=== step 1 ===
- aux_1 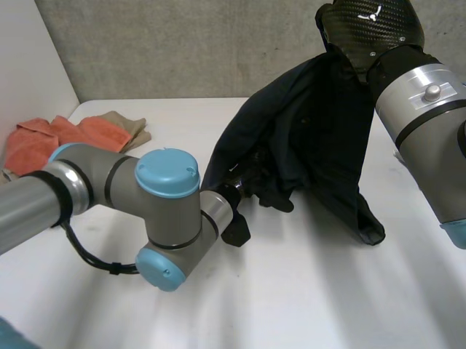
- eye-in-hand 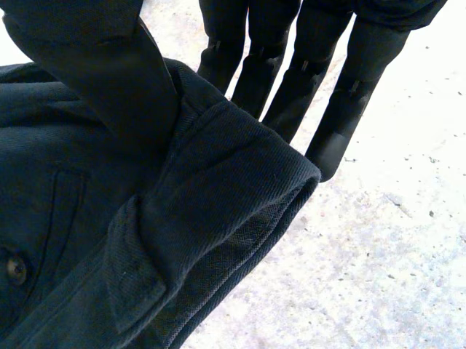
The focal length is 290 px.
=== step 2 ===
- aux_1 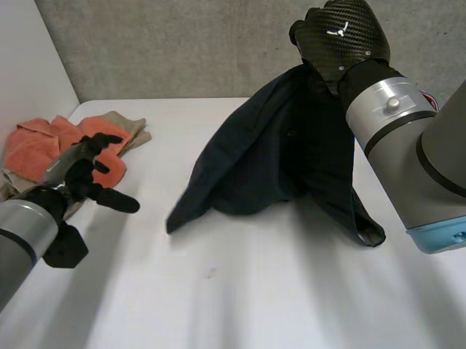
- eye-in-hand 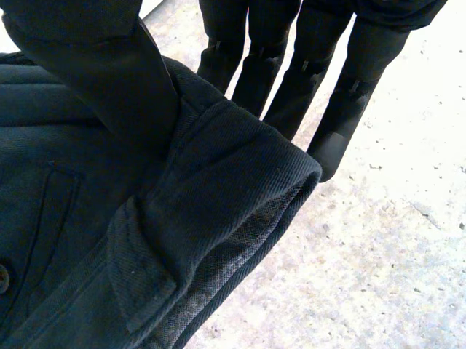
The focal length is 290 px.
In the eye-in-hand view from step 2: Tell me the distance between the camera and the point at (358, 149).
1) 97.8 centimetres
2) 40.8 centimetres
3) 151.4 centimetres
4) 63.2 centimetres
4)

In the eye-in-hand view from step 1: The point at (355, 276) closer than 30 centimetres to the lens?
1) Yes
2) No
2)

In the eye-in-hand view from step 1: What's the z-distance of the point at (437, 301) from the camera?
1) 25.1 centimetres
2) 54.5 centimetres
2)

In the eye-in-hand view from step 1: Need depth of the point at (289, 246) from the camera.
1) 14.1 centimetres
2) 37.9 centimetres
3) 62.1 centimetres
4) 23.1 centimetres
3)

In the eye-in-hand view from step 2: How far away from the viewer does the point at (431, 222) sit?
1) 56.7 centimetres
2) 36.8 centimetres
1)

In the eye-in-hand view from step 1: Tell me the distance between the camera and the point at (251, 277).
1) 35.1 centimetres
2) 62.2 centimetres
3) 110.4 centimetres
2)

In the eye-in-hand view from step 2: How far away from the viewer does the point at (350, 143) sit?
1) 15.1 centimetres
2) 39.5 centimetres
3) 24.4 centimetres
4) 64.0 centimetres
4)

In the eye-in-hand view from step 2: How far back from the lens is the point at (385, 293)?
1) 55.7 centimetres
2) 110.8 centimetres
1)

